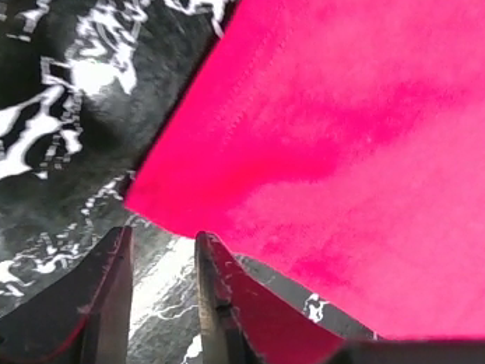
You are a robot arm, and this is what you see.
What is the distance that the fingertips are from the red cloth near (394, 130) (centimetres)? Round it. Answer: 11
